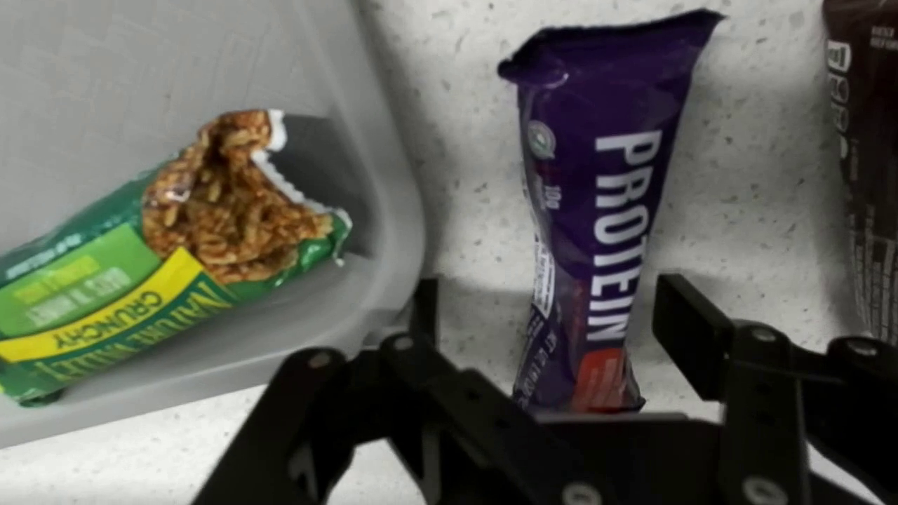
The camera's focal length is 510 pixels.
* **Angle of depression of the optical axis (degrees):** 55
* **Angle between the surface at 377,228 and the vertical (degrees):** 41
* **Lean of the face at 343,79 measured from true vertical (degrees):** 88
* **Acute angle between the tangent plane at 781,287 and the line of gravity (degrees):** 90
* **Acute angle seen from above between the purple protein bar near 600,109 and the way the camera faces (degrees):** 3
